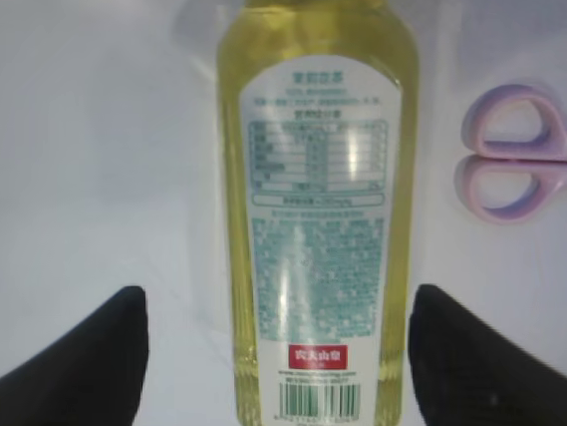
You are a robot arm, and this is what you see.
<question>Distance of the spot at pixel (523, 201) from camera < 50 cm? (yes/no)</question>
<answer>Yes.</answer>
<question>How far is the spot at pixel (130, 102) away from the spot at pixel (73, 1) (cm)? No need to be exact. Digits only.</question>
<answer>4</answer>
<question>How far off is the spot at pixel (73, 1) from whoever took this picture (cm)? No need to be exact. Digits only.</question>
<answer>18</answer>
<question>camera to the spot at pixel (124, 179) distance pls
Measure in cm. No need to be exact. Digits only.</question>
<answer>20</answer>
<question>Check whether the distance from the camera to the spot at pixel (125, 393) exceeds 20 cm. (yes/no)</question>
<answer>No.</answer>
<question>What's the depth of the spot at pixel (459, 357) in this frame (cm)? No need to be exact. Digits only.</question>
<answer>10</answer>
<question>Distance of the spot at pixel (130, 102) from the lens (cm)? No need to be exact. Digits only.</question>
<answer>19</answer>
